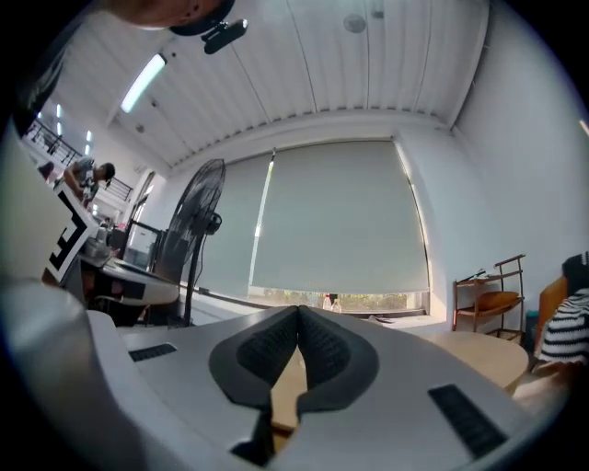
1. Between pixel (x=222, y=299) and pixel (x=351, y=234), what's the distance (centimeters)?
Approximately 182 centimeters
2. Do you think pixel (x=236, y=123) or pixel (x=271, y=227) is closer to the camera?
Pixel (x=271, y=227)
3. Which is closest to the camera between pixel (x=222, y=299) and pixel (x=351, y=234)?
Pixel (x=351, y=234)
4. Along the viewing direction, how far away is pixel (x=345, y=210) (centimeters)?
Approximately 152 centimeters
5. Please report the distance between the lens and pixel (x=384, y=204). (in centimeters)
Approximately 142 centimeters
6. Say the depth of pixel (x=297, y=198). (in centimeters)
Approximately 173 centimeters
